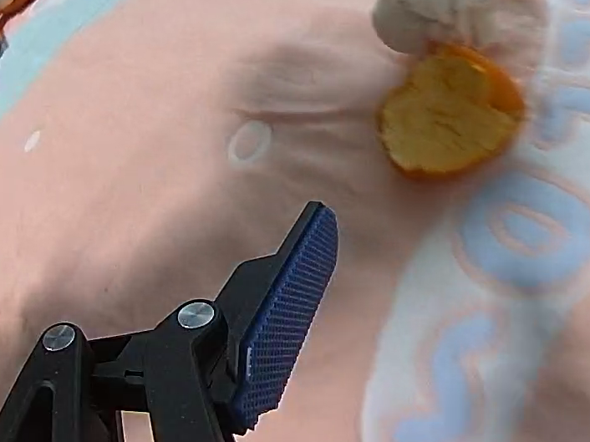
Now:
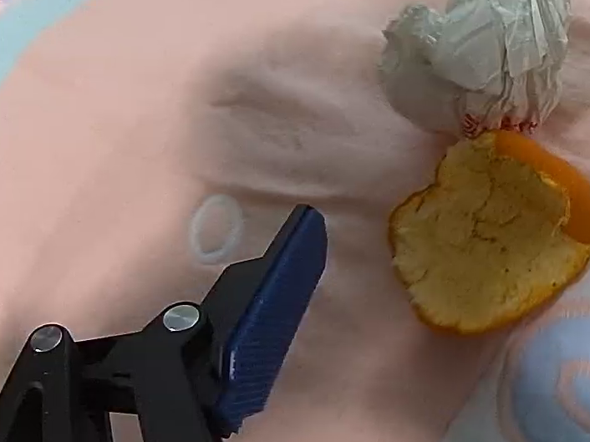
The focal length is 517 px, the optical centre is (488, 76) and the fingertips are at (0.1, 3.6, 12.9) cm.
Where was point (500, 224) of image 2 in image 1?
[451, 115]
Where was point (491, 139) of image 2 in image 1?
[445, 53]
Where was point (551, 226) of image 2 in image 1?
[487, 114]
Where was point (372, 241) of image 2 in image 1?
[363, 133]
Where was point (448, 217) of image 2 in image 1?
[416, 110]
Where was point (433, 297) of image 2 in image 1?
[405, 155]
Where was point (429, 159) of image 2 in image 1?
[405, 69]
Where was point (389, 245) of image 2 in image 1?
[376, 126]
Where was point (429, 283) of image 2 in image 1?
[403, 149]
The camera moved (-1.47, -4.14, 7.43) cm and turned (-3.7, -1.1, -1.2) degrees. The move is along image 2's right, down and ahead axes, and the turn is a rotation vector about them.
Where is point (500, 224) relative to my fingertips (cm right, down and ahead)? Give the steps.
Match in image 1: (451, 115)
Lens distortion: small
Without the rotation = (451, 115) rotated by (3.7, 1.1, 1.2) degrees = (461, 81)
Parallax in y = 81 - 224 = -143 px
Pixels from centre = 81 - 76 = 5 px
Depth = (focal length * move down - pixels from centre * move ahead) / parallax = (517 * (-4.14) - 5 * 7.43) / (-143) = (-2140.38 - 37.15) / (-143) = -2177.53 / (-143) = 15.2 cm
Right of the camera ≈ 0.4 cm
Down from the camera ≈ 4.5 cm
From the fingertips = (right, down, depth) - fingertips = (0.4, 4.5, 15.2) - (0.1, 3.6, 12.9) = (0.3, 0.9, 2.3) cm
Between the fingers? no
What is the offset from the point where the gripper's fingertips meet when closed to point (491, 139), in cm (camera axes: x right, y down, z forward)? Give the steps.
Match in image 1: (445, 53)
Lens distortion: small
Without the rotation = (445, 53) rotated by (3.7, 1.1, 1.2) degrees = (456, 19)
Parallax in y = 19 - 139 = -120 px
Pixels from centre = 19 - 76 = -57 px
Depth = (focal length * move down - pixels from centre * move ahead) / parallax = (517 * (-4.14) - (-57) * 7.43) / (-120) = (-2140.38 - (-423.51)) / (-120) = -1716.87 / (-120) = 14.3 cm
Right of the camera = (x - centre x) * depth / focal length = (491 - 488) * 14.3 / 517 = 0.1 cm
Down from the camera = (y - centre y) * depth / focal length = (139 - 76) * 14.3 / 517 = 1.7 cm
From the fingertips = (right, down, depth) - fingertips = (0.1, 1.7, 14.3) - (0.1, 3.6, 12.9) = (0.0, -1.9, 1.4) cm
Between the fingers? no
